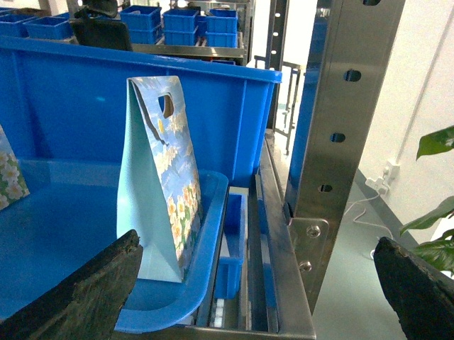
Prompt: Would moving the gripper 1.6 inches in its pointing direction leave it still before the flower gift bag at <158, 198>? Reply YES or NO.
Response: YES

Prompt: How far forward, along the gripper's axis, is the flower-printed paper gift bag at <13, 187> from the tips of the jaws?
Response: 7.9 inches

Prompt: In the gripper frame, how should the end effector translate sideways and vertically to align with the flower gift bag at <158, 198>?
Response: 2.5 inches to the left, then 1.8 inches down

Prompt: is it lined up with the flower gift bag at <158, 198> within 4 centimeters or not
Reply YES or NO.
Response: NO

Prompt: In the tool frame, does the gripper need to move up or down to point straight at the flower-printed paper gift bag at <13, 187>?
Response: down

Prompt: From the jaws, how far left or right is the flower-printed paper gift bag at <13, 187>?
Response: 10.7 inches to the left

